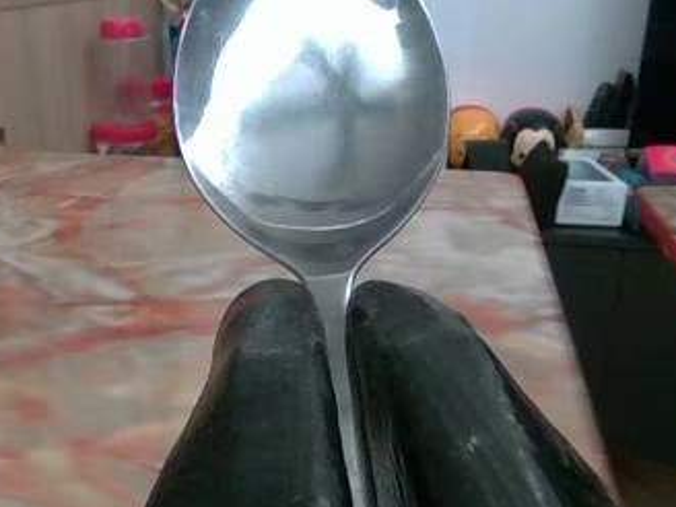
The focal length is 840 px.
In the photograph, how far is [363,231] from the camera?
121 mm

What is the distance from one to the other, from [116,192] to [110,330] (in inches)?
12.16

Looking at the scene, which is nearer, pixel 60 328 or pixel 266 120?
pixel 266 120

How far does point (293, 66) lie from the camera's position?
4.81 inches

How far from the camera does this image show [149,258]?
583 mm

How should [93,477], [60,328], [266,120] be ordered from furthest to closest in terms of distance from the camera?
1. [60,328]
2. [93,477]
3. [266,120]

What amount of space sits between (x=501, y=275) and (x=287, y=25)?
46.3 centimetres

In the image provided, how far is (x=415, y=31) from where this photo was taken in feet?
0.412

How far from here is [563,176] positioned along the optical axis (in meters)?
1.123

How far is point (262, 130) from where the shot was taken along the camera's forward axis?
0.397 ft

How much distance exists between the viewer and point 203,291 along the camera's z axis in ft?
1.735

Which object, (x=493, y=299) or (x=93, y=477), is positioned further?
(x=493, y=299)

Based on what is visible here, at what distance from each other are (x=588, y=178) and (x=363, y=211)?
1073 millimetres

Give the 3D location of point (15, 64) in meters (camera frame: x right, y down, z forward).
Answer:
(-0.415, -0.242, 1.022)

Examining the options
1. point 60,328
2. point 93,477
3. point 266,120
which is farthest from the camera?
point 60,328

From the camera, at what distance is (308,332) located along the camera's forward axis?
84 mm

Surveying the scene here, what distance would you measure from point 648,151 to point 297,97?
121.1 centimetres

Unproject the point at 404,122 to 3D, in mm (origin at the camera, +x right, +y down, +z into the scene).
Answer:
(9, -19, 123)

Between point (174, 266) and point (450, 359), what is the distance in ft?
1.658

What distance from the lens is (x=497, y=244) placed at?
62.8cm

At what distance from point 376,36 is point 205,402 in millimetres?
70

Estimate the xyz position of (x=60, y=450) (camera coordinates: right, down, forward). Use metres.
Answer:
(-0.123, 0.088, 0.356)
